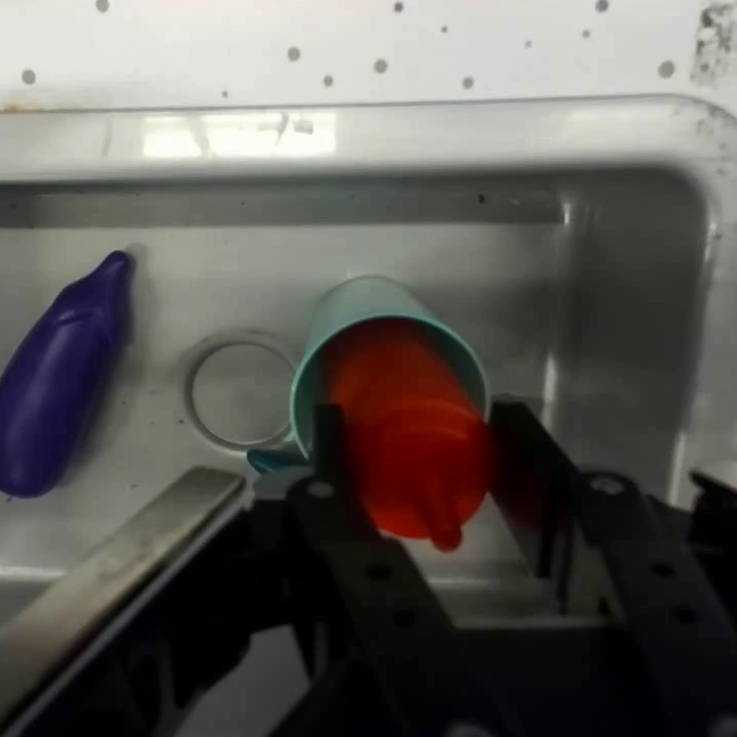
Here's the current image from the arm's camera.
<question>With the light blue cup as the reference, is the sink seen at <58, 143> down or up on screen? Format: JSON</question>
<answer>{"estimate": "up"}</answer>
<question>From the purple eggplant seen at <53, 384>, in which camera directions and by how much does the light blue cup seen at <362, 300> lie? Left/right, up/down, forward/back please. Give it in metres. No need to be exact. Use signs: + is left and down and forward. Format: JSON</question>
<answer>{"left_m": -0.10, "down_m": -0.02, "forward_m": -0.03}</answer>
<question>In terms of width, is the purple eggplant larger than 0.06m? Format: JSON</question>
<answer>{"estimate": false}</answer>
